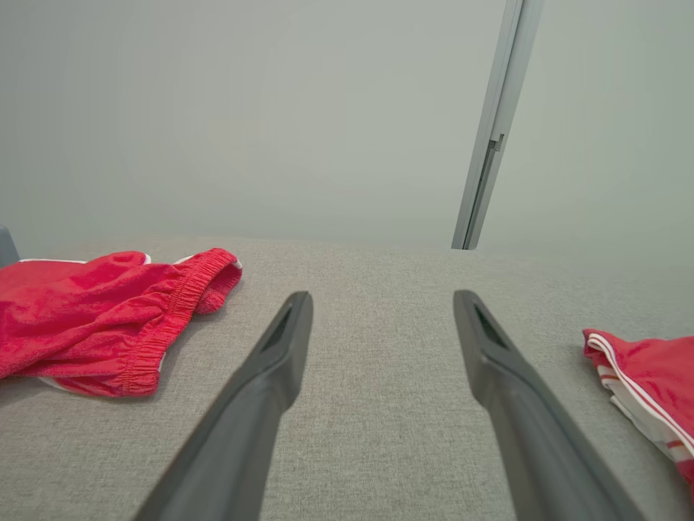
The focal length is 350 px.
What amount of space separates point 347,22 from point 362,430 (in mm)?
661

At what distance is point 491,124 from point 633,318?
0.491m

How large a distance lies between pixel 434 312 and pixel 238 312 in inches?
6.98

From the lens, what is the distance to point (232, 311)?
323 mm

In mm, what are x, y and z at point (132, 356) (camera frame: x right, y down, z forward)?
(-133, 60, 234)

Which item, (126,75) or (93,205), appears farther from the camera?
(93,205)

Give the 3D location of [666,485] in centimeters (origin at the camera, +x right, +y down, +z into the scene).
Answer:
(19.9, 14.1, 18.5)

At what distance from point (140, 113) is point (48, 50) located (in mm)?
165

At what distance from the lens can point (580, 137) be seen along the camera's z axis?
27.71 inches

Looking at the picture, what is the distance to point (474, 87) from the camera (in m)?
0.666

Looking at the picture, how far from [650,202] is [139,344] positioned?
101.4 cm

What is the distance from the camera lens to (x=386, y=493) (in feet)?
0.611

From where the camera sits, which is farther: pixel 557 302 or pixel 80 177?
pixel 80 177

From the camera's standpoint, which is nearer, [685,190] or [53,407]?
[53,407]

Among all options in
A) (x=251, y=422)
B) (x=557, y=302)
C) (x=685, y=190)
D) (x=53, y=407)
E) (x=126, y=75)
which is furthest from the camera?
(x=685, y=190)

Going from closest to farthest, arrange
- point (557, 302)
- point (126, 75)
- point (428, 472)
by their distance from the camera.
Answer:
point (428, 472), point (557, 302), point (126, 75)

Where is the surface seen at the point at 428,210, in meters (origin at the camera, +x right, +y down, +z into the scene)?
(0.180, -0.111, 0.774)

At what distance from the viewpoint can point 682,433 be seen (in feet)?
0.615

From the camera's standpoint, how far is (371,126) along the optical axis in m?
0.701

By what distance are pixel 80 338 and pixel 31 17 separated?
0.679 metres

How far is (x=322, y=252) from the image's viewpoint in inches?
17.77

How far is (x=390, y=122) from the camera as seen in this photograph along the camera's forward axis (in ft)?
2.288

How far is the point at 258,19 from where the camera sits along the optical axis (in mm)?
627
